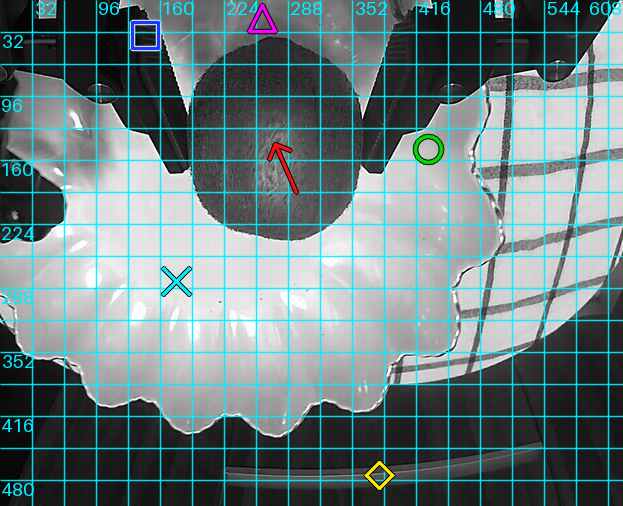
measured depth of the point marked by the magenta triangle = 14.7 cm
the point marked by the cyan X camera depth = 24.3 cm
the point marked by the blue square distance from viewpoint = 6.3 cm
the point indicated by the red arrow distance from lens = 9.5 cm
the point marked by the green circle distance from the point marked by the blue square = 12.8 cm
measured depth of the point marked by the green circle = 15.8 cm
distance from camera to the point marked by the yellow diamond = 55.7 cm
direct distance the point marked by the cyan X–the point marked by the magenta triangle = 17.3 cm
